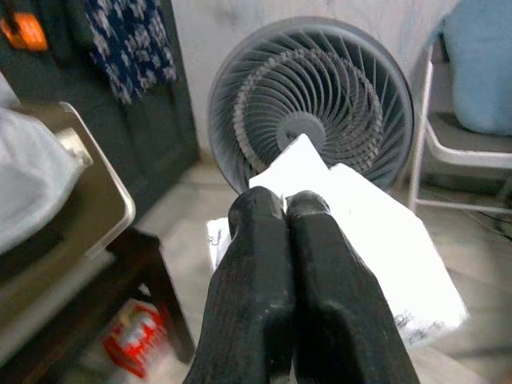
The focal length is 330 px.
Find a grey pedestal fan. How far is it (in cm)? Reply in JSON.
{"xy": [312, 76], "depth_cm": 38.3}
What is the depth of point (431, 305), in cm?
9.5
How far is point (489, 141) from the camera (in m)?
0.916
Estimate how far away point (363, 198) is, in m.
0.122
